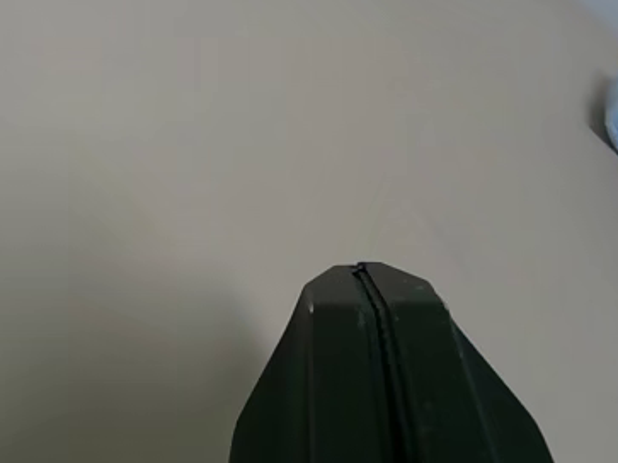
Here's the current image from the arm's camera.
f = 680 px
Is the spot at pixel (571, 142) or is the spot at pixel (532, 453) the farther one from the camera?
the spot at pixel (571, 142)
So how far away from us is the spot at pixel (312, 356) in this picture? (Unit: centimeters) Round it.
7 centimetres
What depth would a depth sensor at the camera report for the spot at pixel (431, 411)? (Unit: centimeters) Round it.
6 centimetres
How far do you reckon the spot at pixel (118, 303) is from the spot at pixel (571, 142)? (Unit: centimeters) Round it.
34 centimetres
Pick the farther one: the spot at pixel (337, 366) or the spot at pixel (118, 303).
the spot at pixel (118, 303)
